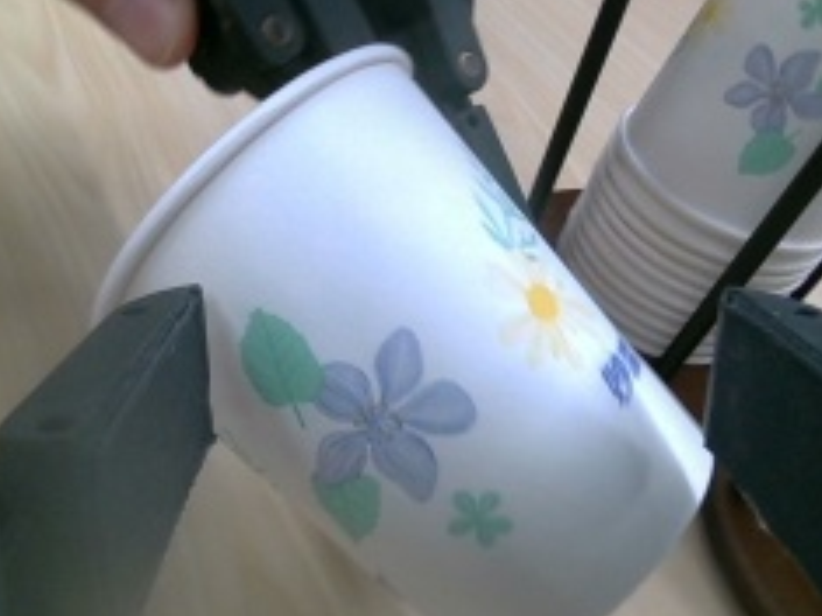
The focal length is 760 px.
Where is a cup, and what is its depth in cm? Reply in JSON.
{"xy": [438, 400], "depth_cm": 10.2}
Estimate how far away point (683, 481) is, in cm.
10.7
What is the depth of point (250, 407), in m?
0.108
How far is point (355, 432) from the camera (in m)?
0.104
